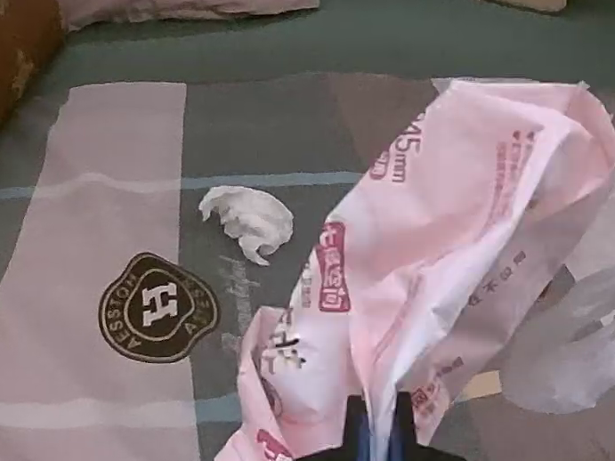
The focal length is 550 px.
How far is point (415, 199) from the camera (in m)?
0.139
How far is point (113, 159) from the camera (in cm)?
41.4
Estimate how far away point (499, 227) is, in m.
0.121
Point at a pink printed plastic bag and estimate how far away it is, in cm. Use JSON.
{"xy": [439, 251], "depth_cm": 13.3}
